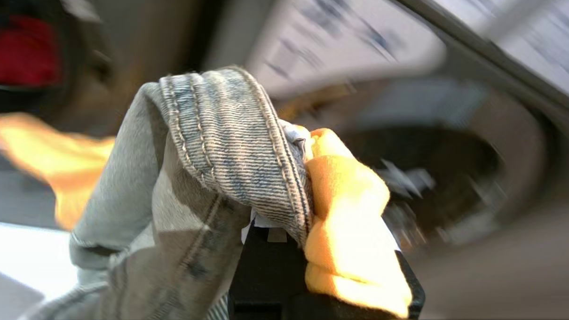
Between the point at (74,128) and the point at (16,276), the one that lies farther from the camera is the point at (16,276).
For the point at (388,163) versus the point at (21,200), closer to the camera is the point at (388,163).
A straight line from the point at (74,128) to the point at (45,272) would be 47.5 centimeters long.
Along the camera's viewing axis, the point at (45,276) is 73.6 centimeters out.
